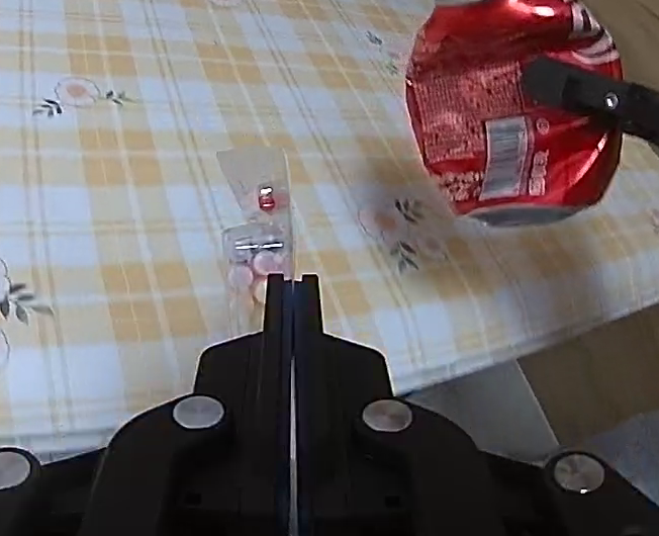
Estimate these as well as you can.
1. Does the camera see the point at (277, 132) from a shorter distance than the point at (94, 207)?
No.
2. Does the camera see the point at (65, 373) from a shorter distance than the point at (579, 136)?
No.
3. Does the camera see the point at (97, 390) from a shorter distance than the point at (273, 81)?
Yes.
